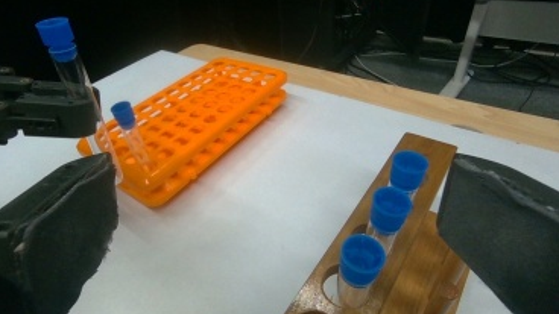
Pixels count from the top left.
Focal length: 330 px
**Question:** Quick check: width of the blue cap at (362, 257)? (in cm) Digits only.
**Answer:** 2.0

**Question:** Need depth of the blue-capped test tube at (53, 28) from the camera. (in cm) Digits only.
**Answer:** 17.1

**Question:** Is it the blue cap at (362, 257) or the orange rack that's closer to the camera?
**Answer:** blue cap

